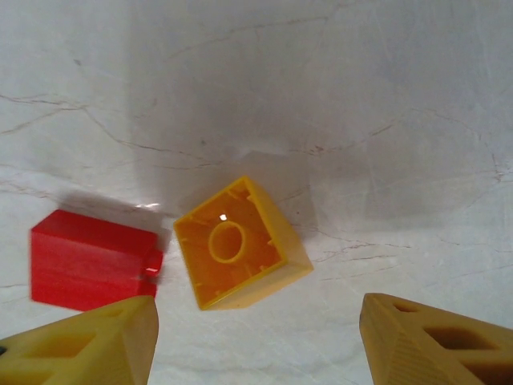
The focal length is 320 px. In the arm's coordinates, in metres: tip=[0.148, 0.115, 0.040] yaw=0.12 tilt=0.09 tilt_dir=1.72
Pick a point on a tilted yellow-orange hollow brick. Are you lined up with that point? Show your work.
Tilted yellow-orange hollow brick: pixel (236, 245)
Going straight down, the gripper lands at: (257, 294)
Offset right in the image ≈ -0.007 m
Offset up in the image ≈ 0.013 m
Image right, in the arm's axes = (cos(yaw), sin(yaw)) = (cos(0.12), sin(0.12)) = (0.993, 0.120)
Image up, in the arm's axes = (-sin(yaw), cos(yaw)) = (-0.120, 0.993)
Move = offset right * image right + offset up * image up = -0.007 * (0.993, 0.120) + 0.013 * (-0.120, 0.993) = (-0.009, 0.012) m
Target = tip + move = (0.148, 0.115) + (-0.009, 0.012) = (0.139, 0.127) m
Distance to move = sqrt((-0.009)^2 + 0.012^2) = 0.015 m
Lined up (within 0.02 m)? 0.015 < 0.02, so yes
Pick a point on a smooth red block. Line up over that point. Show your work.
Smooth red block: pixel (88, 261)
Going straight down, the gripper lands at: (257, 294)
Offset right in the image ≈ -0.058 m
Offset up in the image ≈ 0.007 m
Image right, in the arm's axes = (cos(yaw), sin(yaw)) = (cos(0.12), sin(0.12)) = (0.993, 0.120)
Image up, in the arm's axes = (-sin(yaw), cos(yaw)) = (-0.120, 0.993)
Move = offset right * image right + offset up * image up = -0.058 * (0.993, 0.120) + 0.007 * (-0.120, 0.993) = (-0.058, 0.000) m
Target = tip + move = (0.148, 0.115) + (-0.058, 0.000) = (0.090, 0.115) m
Distance to move = sqrt((-0.058)^2 + 0.000^2) = 0.058 m
Lined up to begin with (within 0.02 m)? 0.058 >= 0.02, so no
